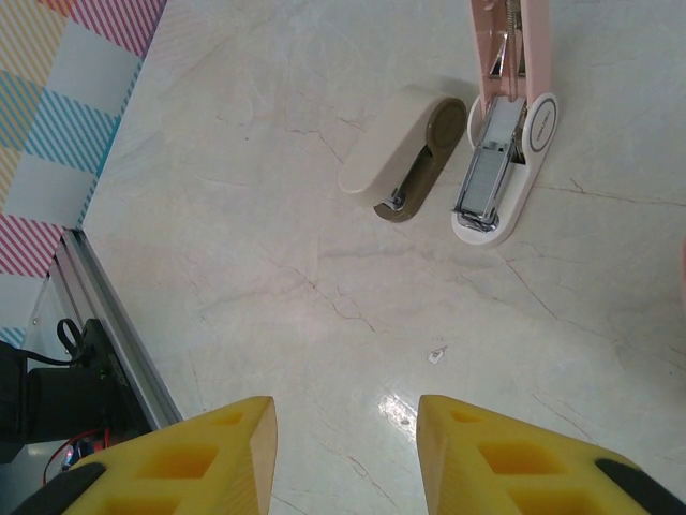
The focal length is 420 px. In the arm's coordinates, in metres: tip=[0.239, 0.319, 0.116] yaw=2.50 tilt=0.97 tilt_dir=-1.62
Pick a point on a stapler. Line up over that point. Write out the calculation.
Stapler: pixel (516, 113)
Spot straight below the gripper: (507, 401)
Gap right in the image ≈ 0.027 m
Gap up in the image ≈ 0.111 m
Image right, in the arm's axes = (cos(yaw), sin(yaw)) = (cos(2.50), sin(2.50)) = (-0.801, 0.598)
Image up, in the arm's axes = (-sin(yaw), cos(yaw)) = (-0.598, -0.801)
Move = gap right * image right + gap up * image up = 0.027 * (-0.801, 0.598) + 0.111 * (-0.598, -0.801) = (-0.088, -0.073) m
Goal = tip + move = (0.239, 0.319) + (-0.088, -0.073) = (0.151, 0.246) m
Distance to move = sqrt((-0.088)^2 + (-0.073)^2) = 0.114 m
Already lined up (within 0.02 m)? 0.114 >= 0.02, so no
